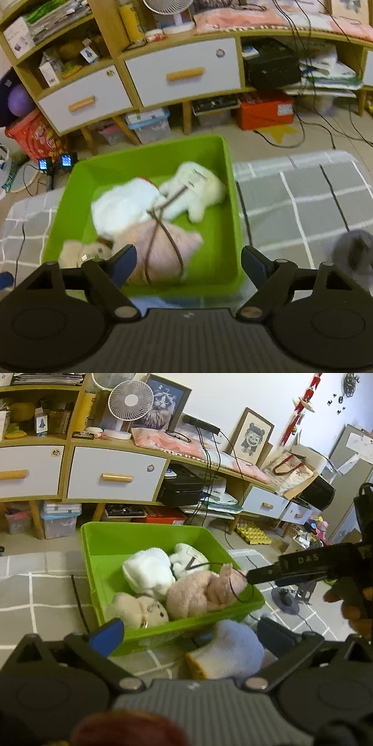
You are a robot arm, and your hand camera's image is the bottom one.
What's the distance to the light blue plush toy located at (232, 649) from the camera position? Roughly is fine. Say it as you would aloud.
Two hundred forty-two millimetres
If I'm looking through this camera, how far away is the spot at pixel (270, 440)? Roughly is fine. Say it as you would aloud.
One thousand two hundred eighty-two millimetres
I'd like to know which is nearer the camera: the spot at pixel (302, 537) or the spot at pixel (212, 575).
The spot at pixel (212, 575)
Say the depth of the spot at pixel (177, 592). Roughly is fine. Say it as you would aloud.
Two hundred eighty-four millimetres
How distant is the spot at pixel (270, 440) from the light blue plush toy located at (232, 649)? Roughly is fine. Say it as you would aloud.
One thousand five hundred twenty-four millimetres
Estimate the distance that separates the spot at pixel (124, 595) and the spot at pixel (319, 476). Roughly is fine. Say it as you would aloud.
One thousand six hundred twelve millimetres
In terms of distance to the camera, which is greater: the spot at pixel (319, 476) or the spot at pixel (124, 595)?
The spot at pixel (319, 476)
